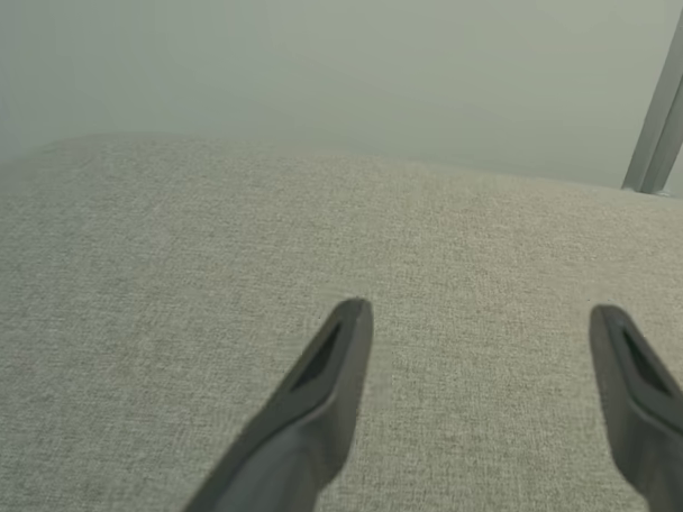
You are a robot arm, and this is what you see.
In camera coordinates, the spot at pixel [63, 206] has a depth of 368 millimetres.
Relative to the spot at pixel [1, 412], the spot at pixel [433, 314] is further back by 44 millimetres.
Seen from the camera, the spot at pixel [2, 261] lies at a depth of 321 millimetres.
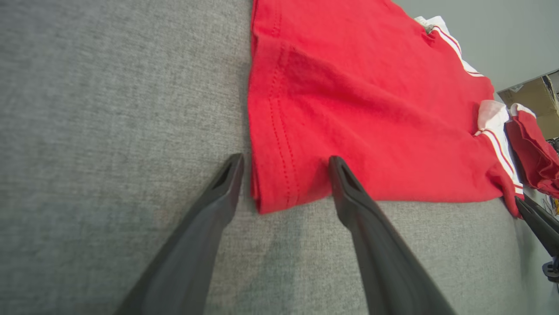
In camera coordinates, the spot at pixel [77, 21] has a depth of 81 millimetres.
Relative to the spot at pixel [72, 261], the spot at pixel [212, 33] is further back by 44 millimetres.
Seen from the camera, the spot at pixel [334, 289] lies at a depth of 112 millimetres.
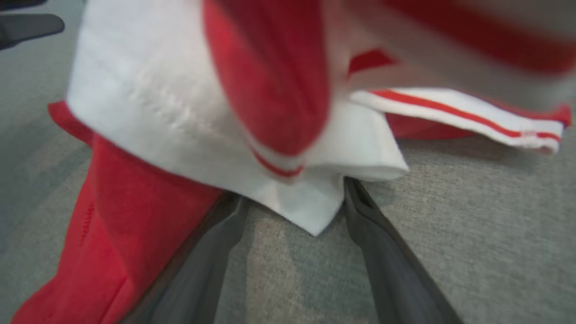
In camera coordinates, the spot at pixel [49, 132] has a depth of 145 millimetres.
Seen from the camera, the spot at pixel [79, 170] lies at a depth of 121 millimetres.
